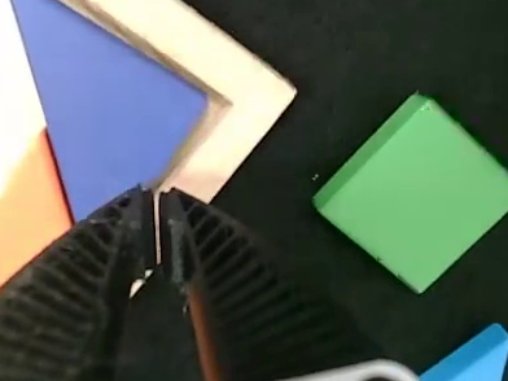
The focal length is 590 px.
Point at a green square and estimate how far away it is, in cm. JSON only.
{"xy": [420, 193], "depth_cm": 13.6}
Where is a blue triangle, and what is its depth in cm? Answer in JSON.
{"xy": [121, 113], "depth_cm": 12.7}
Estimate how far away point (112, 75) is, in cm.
12.5
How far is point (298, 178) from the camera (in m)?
0.141
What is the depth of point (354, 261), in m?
0.149
